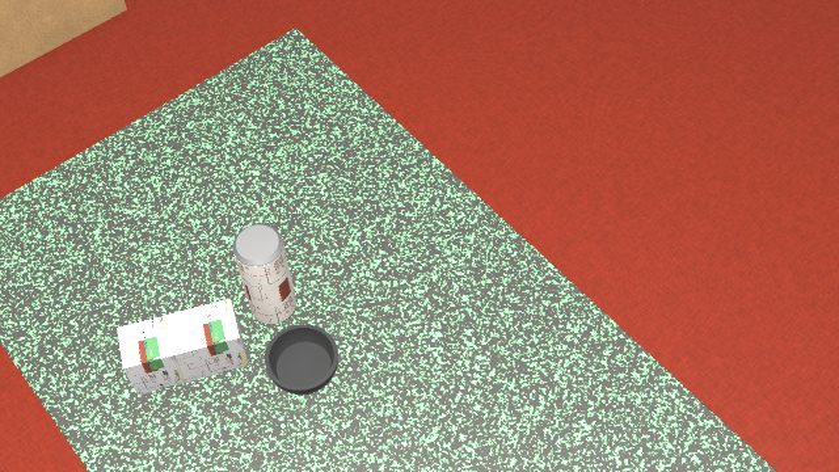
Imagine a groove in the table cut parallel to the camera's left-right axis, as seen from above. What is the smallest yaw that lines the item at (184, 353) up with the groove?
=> Approximately 17 deg.
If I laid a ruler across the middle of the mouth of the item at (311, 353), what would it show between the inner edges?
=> Approximately 7.2 cm.
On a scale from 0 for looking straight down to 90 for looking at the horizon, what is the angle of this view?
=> Approximately 34 deg.
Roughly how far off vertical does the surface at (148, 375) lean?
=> Approximately 0 deg.
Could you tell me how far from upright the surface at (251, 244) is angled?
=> Approximately 90 deg.
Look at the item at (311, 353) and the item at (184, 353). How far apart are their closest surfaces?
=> Approximately 2.1 cm.
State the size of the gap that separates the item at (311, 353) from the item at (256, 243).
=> Approximately 2.1 cm.
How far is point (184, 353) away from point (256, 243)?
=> Approximately 14.0 cm.
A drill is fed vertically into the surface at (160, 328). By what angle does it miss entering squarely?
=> Approximately 0 deg.
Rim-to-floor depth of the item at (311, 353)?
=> Approximately 2.3 cm.
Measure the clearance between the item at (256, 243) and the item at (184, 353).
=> Approximately 1.9 cm.
